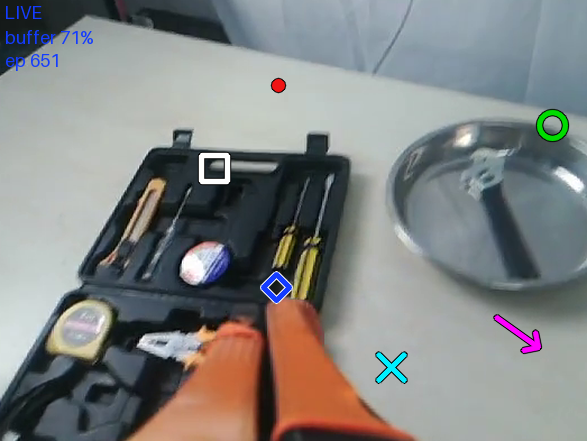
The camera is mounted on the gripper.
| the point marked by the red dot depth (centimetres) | 84.4 |
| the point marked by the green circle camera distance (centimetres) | 69.3 |
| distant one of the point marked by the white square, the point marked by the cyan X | point marked by the white square |
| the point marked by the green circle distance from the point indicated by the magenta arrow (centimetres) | 31.0 |
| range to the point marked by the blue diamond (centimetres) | 58.6 |
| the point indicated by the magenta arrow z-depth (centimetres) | 51.1 |
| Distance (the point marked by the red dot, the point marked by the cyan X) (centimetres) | 48.5 |
